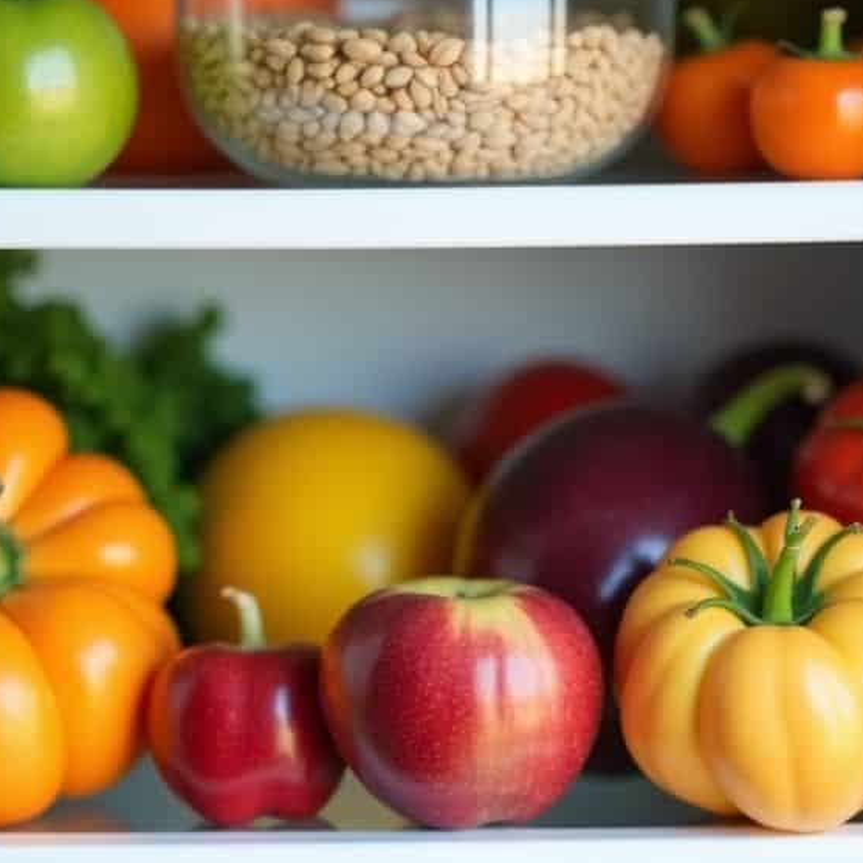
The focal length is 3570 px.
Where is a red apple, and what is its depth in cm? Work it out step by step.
Pixel: (464, 697)
Edges: (321, 677), (600, 719)
Apparent size = sqrt((600 - 321)**2 + (719 - 677)**2) = 282 px
Physical size ~ 7.8 cm
Distance = focal length * physical size / apparent size = 3570 * 7.8 / 282 = 98.7 cm
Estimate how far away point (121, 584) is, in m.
1.058
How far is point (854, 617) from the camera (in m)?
0.974
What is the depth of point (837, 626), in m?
0.974
